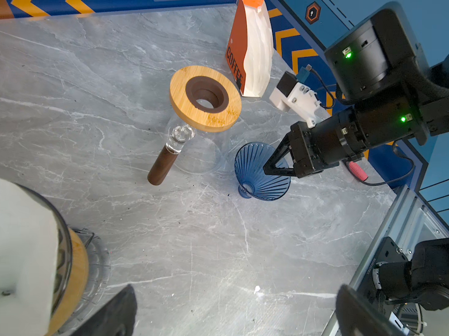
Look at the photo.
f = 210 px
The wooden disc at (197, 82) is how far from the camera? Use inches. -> ~11.2 inches
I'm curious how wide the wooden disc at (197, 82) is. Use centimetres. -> ~9.7 centimetres
